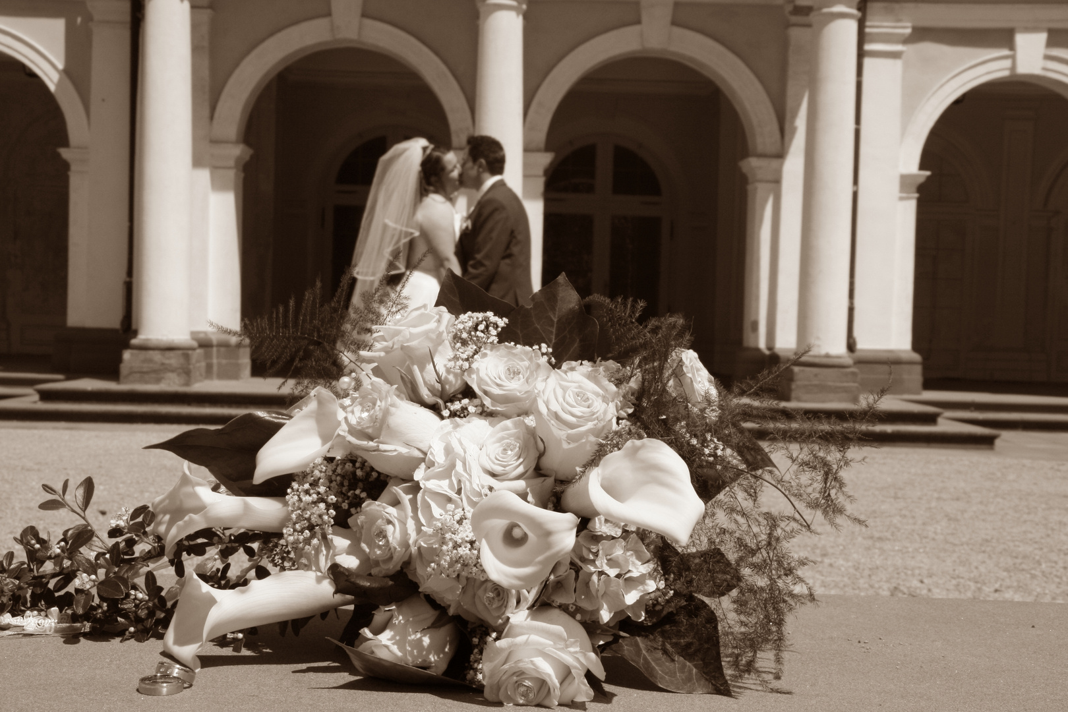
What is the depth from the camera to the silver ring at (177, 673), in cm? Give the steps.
Edges: (157, 663), (194, 680)
Physical size across the line of sight: about 2.3 cm
Size in pixels = sqrt((194 - 157)^2 + (680 - 663)^2) = 41 px
Focal length: about 2540 px
Distance = focal length * physical size / size in pixels = 2540 * 2.3 / 41 = 142.5 cm
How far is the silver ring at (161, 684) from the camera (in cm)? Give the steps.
Edges: (137, 684), (184, 684)
Physical size across the line of sight: about 2.6 cm
Size in pixels = 184 - 137 = 47 px
Distance = focal length * physical size / size in pixels = 2540 * 2.6 / 47 = 140.5 cm
